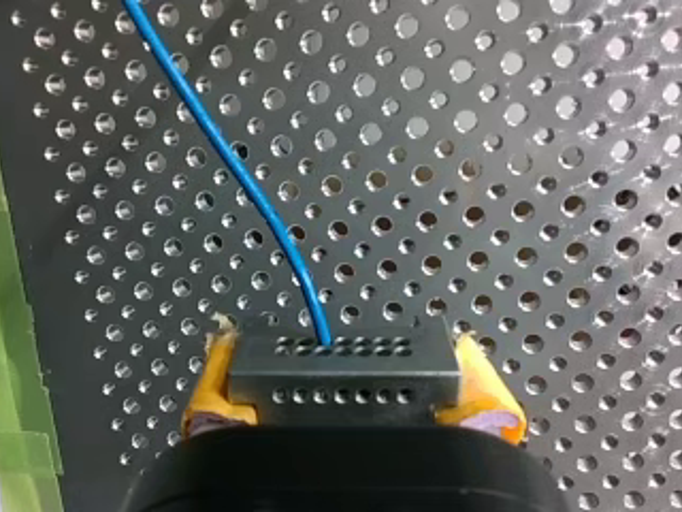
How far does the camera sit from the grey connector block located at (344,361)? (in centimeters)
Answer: About 11.4 centimeters.
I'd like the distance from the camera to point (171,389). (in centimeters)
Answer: About 32.2 centimeters.
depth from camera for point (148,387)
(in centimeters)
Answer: About 32.7 centimeters.
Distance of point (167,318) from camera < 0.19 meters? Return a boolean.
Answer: False
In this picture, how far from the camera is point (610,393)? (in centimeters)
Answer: About 28.7 centimeters.
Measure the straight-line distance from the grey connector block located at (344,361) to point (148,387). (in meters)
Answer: About 0.240 meters.
